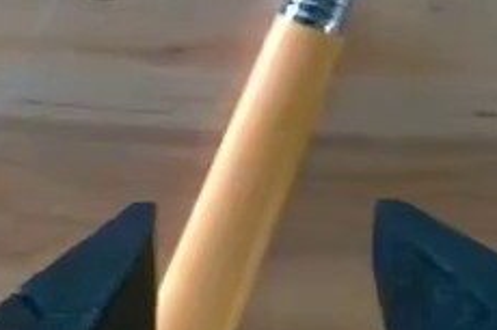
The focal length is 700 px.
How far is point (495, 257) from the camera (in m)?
0.084
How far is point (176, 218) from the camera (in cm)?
14.1
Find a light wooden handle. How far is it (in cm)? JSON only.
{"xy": [210, 272], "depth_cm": 13.2}
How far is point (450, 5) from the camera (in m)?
0.131
